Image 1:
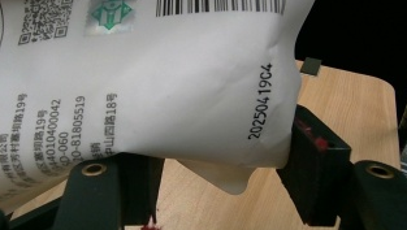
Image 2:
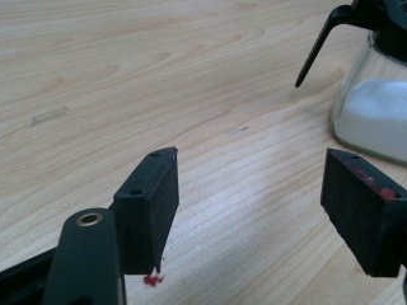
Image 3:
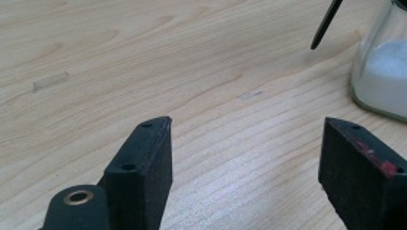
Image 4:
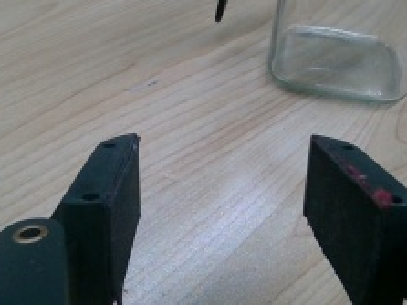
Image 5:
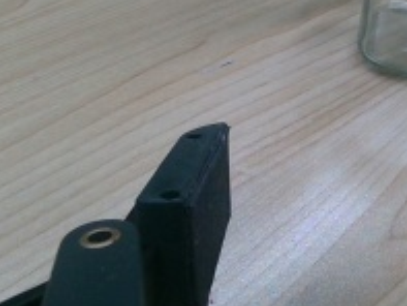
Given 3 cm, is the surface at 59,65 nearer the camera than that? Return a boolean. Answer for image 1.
false
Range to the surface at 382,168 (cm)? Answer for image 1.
6.9 cm
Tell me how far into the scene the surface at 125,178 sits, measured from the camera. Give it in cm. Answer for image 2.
16.0 cm
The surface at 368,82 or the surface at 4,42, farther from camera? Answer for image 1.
the surface at 368,82
